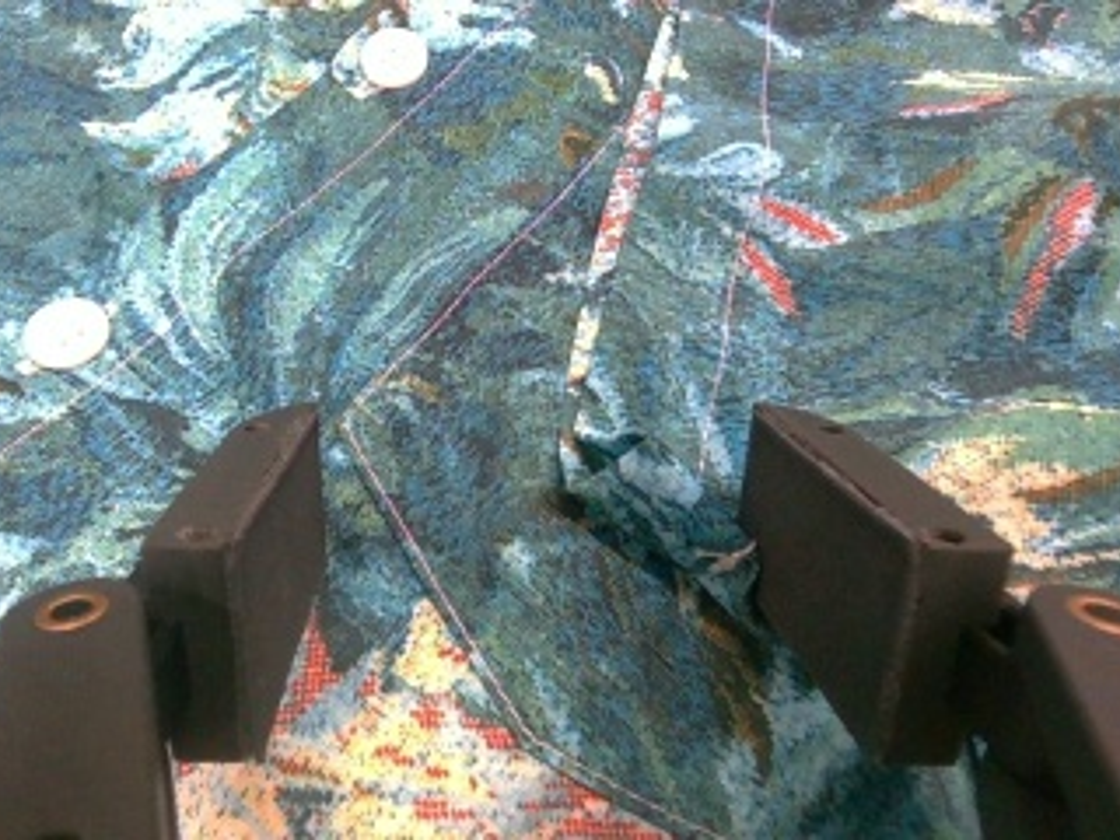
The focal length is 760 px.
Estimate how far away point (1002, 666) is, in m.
0.065
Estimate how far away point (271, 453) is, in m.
0.087
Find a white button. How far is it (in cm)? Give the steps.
Pixel: (64, 341)
Endpoints: (25, 354), (107, 313)
Apparent size = √((107 - 25)² + (354 - 313)²) = 92 px
Physical size ≈ 1.8 cm
Depth = focal length × physical size / apparent size = 760 × 1.8 / 92 = 14.9 cm
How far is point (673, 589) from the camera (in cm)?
10.0
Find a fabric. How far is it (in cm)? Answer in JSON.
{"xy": [694, 208], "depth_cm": 14.2}
